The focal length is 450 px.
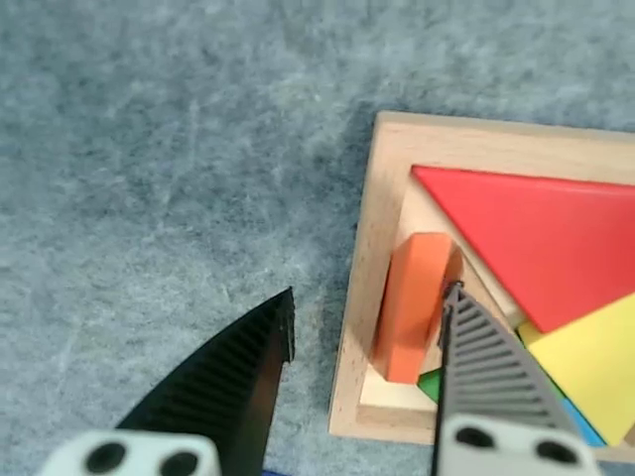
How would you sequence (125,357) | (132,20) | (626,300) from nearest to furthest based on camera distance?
1. (132,20)
2. (626,300)
3. (125,357)

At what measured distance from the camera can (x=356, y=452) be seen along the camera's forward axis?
0.611 feet

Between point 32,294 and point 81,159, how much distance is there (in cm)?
5.7

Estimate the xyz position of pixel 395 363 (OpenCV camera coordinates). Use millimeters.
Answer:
(23, 37, 132)

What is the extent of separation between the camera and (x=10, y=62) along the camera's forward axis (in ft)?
0.342

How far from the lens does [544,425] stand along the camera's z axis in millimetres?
77

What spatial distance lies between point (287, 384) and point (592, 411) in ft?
0.339

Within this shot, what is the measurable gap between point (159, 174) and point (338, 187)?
48mm

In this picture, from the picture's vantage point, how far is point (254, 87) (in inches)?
4.13

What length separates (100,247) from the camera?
13.3 centimetres

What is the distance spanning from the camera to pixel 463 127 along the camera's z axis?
0.100 metres

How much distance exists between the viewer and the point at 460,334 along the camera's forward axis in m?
0.103

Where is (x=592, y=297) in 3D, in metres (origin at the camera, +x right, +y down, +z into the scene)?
(0.074, 0.016, 0.122)

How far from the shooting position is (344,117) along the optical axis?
108mm

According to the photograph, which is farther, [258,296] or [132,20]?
[258,296]

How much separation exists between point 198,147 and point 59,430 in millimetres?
151

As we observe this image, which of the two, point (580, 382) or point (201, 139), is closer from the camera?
point (201, 139)

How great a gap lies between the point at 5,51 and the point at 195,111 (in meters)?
0.045

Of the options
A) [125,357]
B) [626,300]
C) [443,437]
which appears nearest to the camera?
[443,437]

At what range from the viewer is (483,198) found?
0.108 meters

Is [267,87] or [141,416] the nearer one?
[141,416]

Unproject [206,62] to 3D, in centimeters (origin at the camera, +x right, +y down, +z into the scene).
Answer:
(-2.5, -4.0, 10.2)

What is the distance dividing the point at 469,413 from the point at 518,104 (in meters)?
0.069
